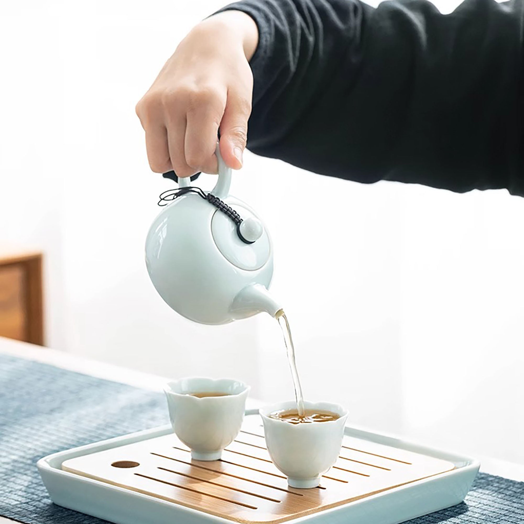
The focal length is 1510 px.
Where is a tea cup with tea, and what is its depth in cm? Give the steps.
Pixel: (303, 439)
Opposite edges: (303, 486), (304, 402)
Size in the image = √((304 - 303)² + (486 - 402)²) = 84 px
Real size ≈ 5.8 cm
Depth = focal length · real size / size in the image = 1510 · 5.8 / 84 = 104.3 cm
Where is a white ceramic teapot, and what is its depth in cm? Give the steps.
Pixel: (210, 255)
Opposite edges: (181, 178), (233, 319)
Size in the image = √((233 - 181)² + (319 - 178)²) = 150 px
Real size ≈ 10.4 cm
Depth = focal length · real size / size in the image = 1510 · 10.4 / 150 = 104.7 cm
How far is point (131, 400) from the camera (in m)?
1.337
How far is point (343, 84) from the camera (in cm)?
125.6
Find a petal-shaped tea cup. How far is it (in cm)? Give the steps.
Pixel: (206, 413)
Opposite edges: (200, 376), (213, 459)
Size in the image = √((213 - 200)² + (459 - 376)²) = 84 px
Real size ≈ 6.1 cm
Depth = focal length · real size / size in the image = 1510 · 6.1 / 84 = 109.7 cm
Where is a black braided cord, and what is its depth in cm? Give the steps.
Pixel: (206, 197)
Opposite edges: (163, 191), (242, 219)
Size in the image = √((242 - 163)² + (219 - 191)²) = 84 px
Real size ≈ 5.8 cm
Depth = focal length · real size / size in the image = 1510 · 5.8 / 84 = 104.3 cm
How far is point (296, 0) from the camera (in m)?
1.205
